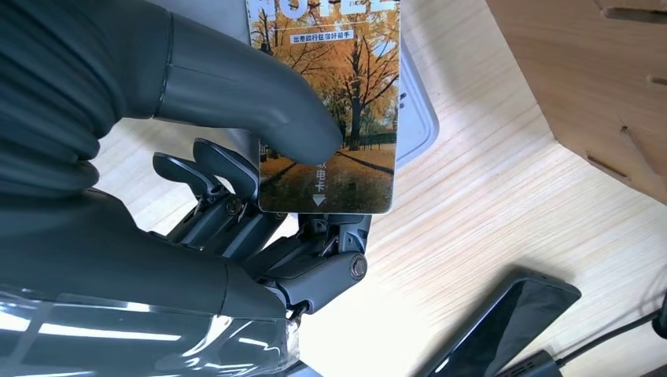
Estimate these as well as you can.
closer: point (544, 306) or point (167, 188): point (167, 188)
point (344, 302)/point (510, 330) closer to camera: point (344, 302)
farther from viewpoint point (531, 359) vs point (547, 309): point (531, 359)
